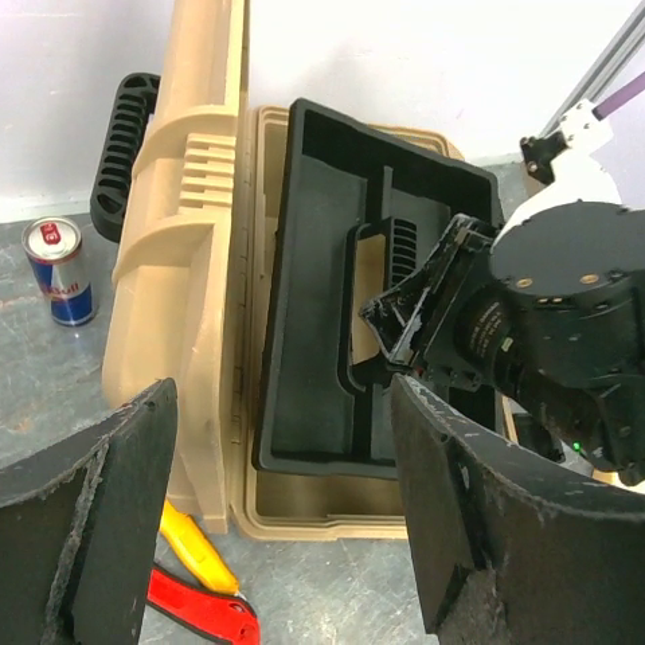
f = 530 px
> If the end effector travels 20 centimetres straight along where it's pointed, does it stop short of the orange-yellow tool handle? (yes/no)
no
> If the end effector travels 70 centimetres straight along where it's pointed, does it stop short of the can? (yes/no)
no
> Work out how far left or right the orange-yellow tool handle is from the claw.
left: 10.2 centimetres
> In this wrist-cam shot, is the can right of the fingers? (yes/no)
no
